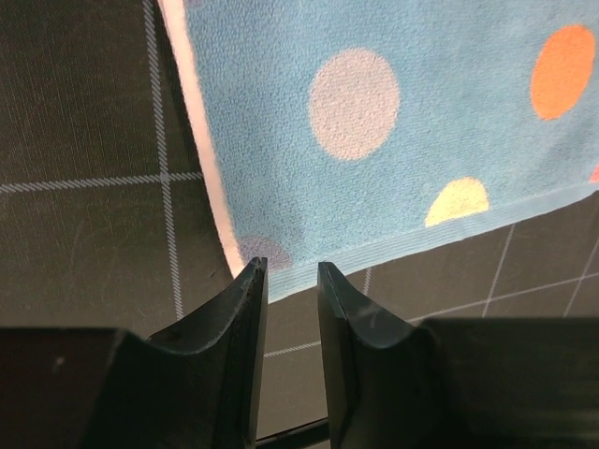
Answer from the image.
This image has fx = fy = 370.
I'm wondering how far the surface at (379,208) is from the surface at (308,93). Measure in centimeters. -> Best guess: 6.8 cm.
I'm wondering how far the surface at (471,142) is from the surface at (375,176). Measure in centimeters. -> Best guess: 5.7 cm.
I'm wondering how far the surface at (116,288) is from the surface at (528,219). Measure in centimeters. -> Best guess: 25.2 cm.
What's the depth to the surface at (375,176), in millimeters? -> Roughly 175 mm.
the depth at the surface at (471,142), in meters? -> About 0.188 m.
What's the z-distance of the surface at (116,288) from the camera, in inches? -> 6.3 in, roughly.
